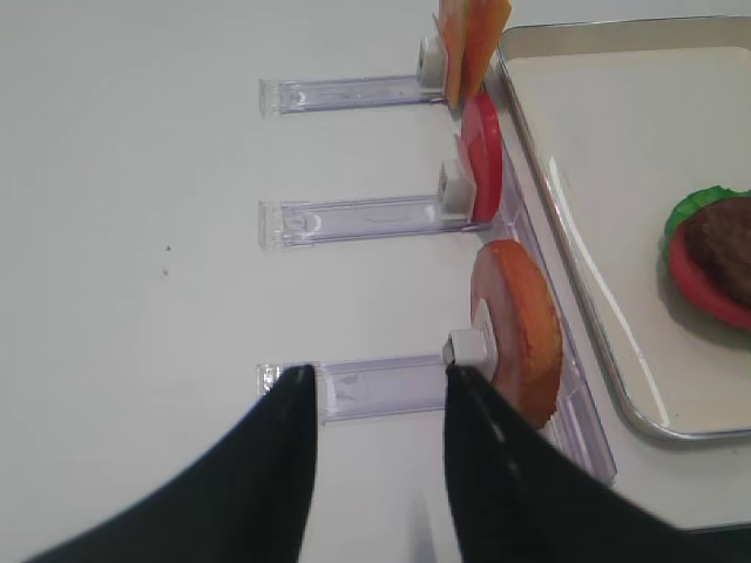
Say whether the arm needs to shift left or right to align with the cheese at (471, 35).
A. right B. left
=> A.
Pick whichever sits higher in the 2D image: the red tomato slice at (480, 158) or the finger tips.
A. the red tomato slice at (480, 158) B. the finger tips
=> A.
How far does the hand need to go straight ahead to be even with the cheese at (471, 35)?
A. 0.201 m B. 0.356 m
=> B.
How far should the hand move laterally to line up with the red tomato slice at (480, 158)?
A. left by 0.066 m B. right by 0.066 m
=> B.
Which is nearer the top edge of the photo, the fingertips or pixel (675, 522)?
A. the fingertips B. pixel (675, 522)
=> A.
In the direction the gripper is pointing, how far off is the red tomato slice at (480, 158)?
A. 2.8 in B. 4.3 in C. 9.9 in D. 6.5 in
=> C.
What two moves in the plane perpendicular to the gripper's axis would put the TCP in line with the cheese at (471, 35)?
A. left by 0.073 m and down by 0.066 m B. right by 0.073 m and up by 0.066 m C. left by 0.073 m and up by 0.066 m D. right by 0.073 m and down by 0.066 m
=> B.
